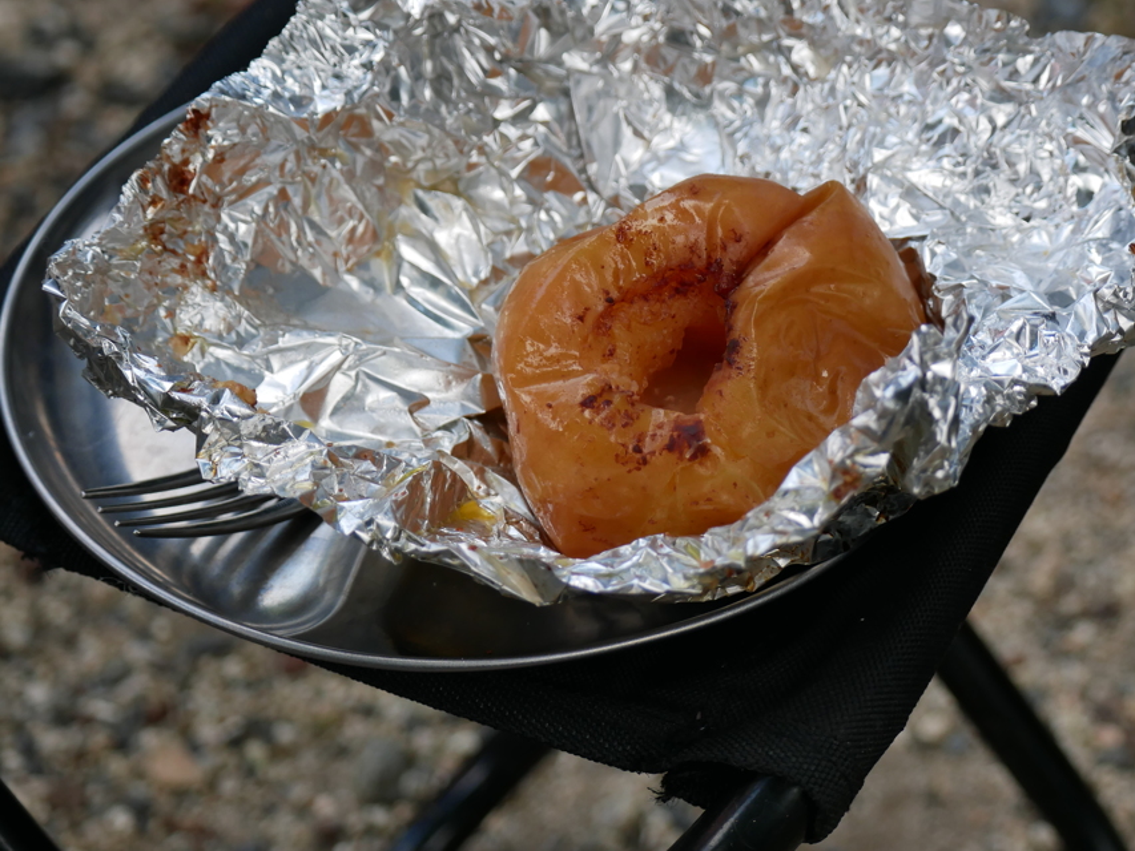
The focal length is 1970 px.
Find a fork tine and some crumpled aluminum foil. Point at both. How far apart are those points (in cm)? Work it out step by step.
Fork tine: pixel (226, 523), depth ≈ 35.4 cm
Crumpled aluminum foil: pixel (598, 117), depth ≈ 42.5 cm
Difference across the image ≈ 10.3 cm
Depth difference = 42.5 - 35.4 = 7.1 cm
Straight-line distance = √(difference across the image² + depth difference²) = √(10.3² + 7.1²) = 12.5 cm
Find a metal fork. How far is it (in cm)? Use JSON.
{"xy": [192, 503], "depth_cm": 36.0}
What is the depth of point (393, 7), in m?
0.413
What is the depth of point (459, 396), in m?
0.387
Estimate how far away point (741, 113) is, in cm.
42.3
